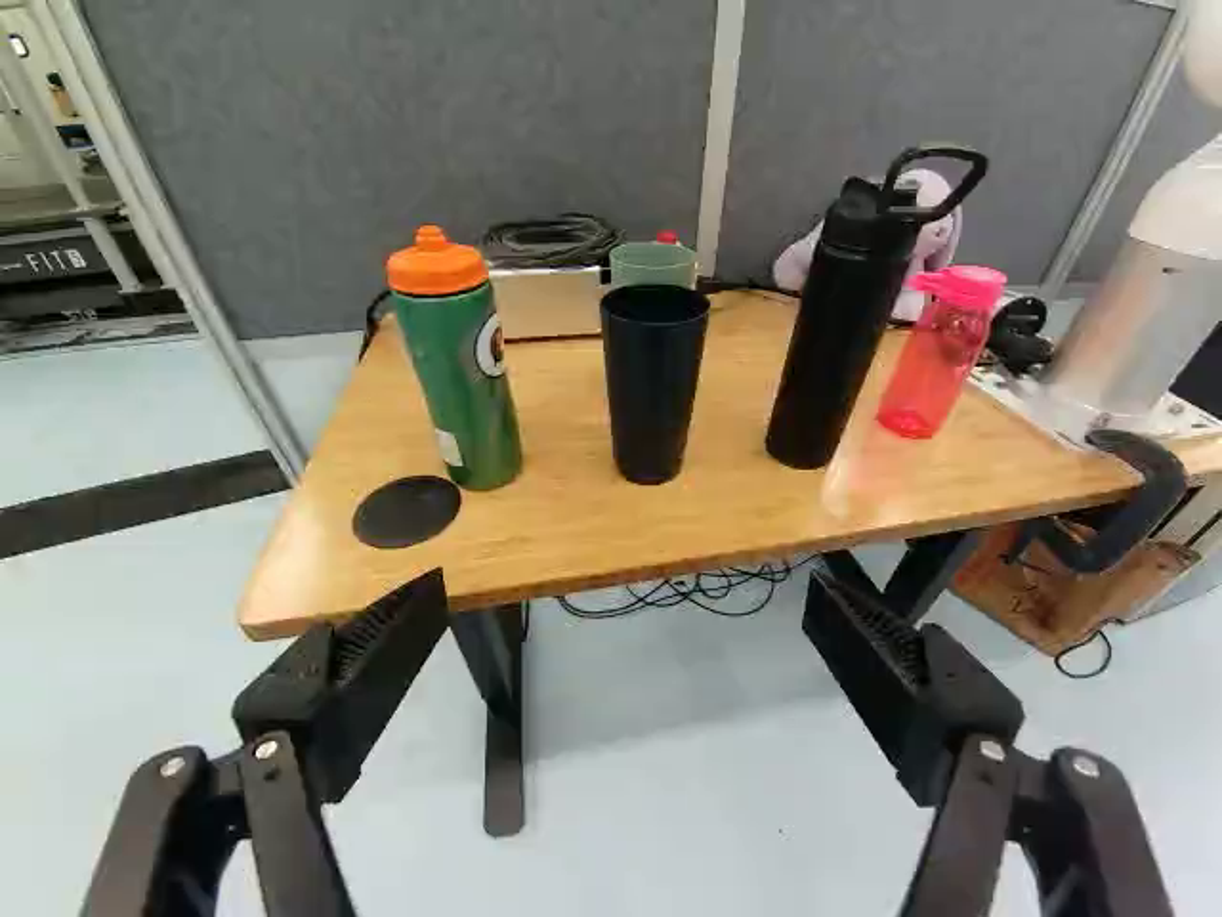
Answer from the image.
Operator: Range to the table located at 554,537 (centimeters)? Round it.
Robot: 40
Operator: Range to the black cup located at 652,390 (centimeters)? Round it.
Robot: 37
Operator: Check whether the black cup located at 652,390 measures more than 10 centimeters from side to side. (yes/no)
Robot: No.
